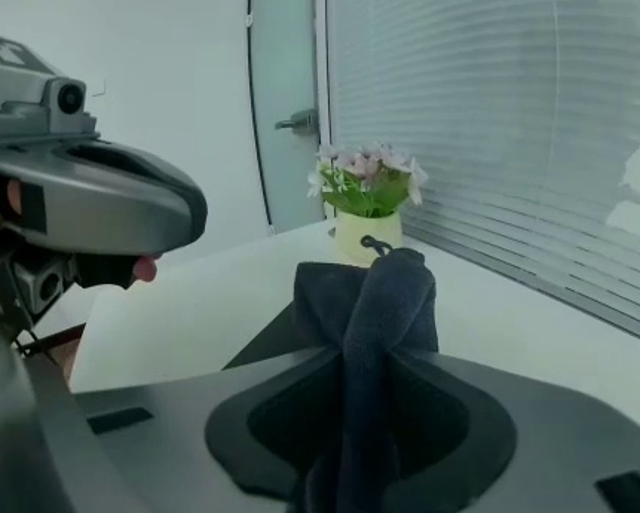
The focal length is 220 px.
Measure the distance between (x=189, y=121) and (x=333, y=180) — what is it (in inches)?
50.65

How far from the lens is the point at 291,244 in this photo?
47.2 centimetres

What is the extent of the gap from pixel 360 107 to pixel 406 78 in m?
0.156

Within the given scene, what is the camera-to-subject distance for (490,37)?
17.0 centimetres

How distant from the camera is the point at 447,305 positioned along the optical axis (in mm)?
263

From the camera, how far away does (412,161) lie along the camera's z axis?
30.0cm

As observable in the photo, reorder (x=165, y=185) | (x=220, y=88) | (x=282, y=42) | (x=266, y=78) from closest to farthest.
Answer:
(x=165, y=185) < (x=282, y=42) < (x=266, y=78) < (x=220, y=88)

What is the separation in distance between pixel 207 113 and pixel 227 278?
125.4 centimetres

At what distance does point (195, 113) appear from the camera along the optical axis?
3.643 feet

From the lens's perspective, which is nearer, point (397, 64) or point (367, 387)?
point (367, 387)

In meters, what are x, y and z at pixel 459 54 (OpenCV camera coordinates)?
(0.205, -0.315, 0.222)

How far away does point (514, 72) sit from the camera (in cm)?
16.9

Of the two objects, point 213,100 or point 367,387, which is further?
point 213,100

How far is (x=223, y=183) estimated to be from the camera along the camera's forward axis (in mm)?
1377

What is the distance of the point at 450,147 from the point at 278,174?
956mm

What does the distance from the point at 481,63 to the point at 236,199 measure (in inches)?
58.56

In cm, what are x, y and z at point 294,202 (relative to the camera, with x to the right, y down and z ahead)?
(-12.0, -24.4, 102.2)

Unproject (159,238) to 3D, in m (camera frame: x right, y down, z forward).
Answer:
(-0.063, -0.006, 0.081)

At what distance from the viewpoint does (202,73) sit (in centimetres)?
101.1

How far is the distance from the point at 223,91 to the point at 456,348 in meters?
1.577

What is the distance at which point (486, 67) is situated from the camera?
0.654 ft

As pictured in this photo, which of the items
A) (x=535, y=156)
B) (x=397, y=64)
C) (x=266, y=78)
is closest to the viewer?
(x=535, y=156)

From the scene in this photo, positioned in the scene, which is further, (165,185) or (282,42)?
(282,42)
